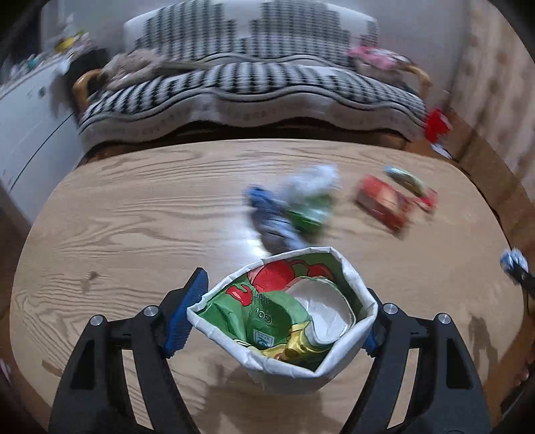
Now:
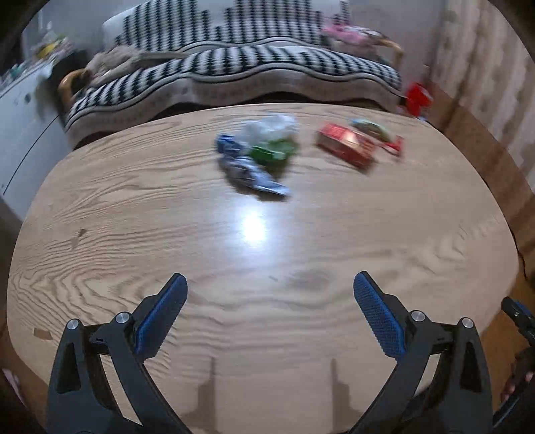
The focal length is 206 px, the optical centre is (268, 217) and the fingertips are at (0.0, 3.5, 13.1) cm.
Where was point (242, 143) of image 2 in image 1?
[279, 203]
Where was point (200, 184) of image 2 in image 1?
[230, 245]
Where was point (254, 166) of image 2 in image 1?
[291, 232]
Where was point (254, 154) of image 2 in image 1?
[292, 218]
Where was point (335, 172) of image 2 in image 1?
[371, 237]
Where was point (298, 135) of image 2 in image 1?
[337, 191]
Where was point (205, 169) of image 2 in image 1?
[235, 225]
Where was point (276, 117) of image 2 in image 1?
[317, 169]
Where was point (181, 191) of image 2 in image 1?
[206, 249]
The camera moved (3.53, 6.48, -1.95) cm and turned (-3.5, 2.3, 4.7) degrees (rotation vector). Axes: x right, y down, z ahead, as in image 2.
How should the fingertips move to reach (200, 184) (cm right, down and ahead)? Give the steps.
In image 1: (230, 245)
Lens distortion: small
Without the rotation = (230, 245) rotated by (3.5, -2.3, -4.7) degrees = (224, 236)
Parallax in y = 236 - 184 = 52 px
Pixels from centre = 236 - 217 = 19 px
Depth = (focal length * move down - pixels from centre * move ahead) / parallax = (206 * 6.48 - 19 * (-1.95)) / 52 = (1334.88 - (-37.05)) / 52 = 1371.93 / 52 = 26.4 cm
Right of the camera ≈ -9.0 cm
Down from the camera ≈ -4.3 cm
From the fingertips = (right, down, depth) - fingertips = (-9.0, -4.3, 26.4) - (0.0, 3.5, 13.1) = (-9.0, -7.8, 13.3) cm
Would closing now pinch that exact spot? no
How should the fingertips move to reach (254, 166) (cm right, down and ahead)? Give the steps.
In image 1: (291, 232)
Lens distortion: small
Without the rotation = (291, 232) rotated by (3.5, -2.3, -4.7) degrees = (283, 218)
Parallax in y = 218 - 166 = 52 px
Pixels from centre = 218 - 217 = 1 px
Depth = (focal length * move down - pixels from centre * move ahead) / parallax = (206 * 6.48 - 1 * (-1.95)) / 52 = (1334.88 - (-1.95)) / 52 = 1336.83 / 52 = 25.7 cm
Right of the camera ≈ -1.7 cm
Down from the camera ≈ -6.5 cm
From the fingertips = (right, down, depth) - fingertips = (-1.7, -6.5, 25.7) - (0.0, 3.5, 13.1) = (-1.7, -10.0, 12.6) cm
Would closing now pinch that exact spot? no
